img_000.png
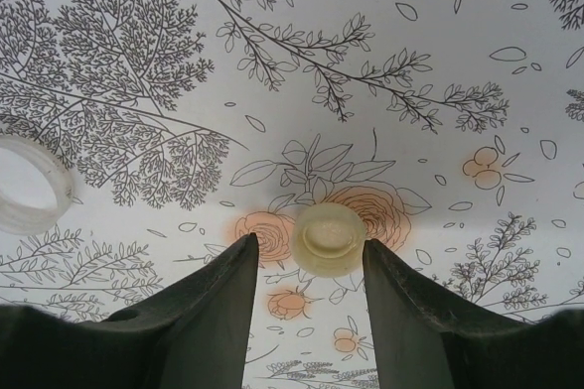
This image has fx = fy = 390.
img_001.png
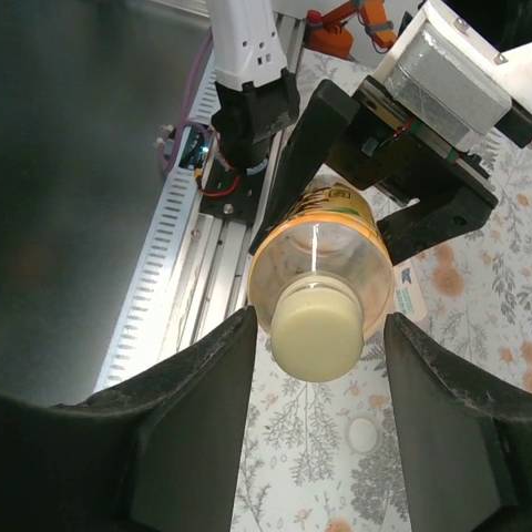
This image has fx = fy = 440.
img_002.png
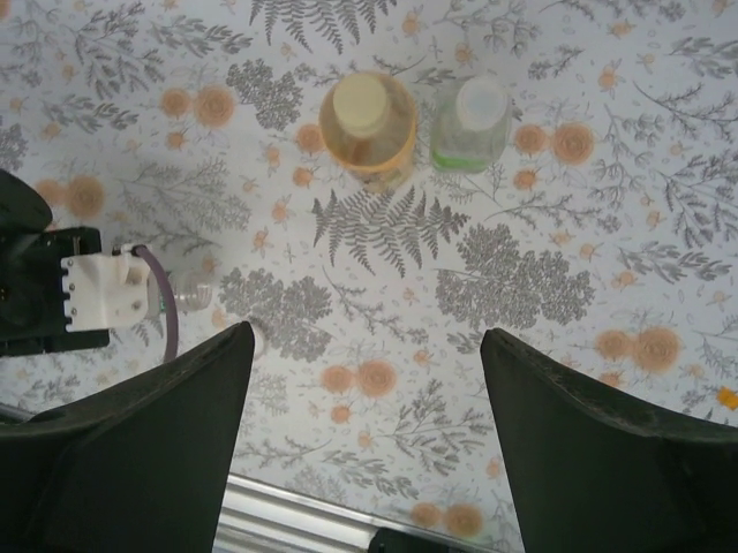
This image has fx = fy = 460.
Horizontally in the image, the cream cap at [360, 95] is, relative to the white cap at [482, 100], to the left.
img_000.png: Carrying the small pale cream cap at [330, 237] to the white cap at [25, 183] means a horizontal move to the left in the frame.
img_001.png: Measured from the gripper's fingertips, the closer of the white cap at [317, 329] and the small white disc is the white cap.
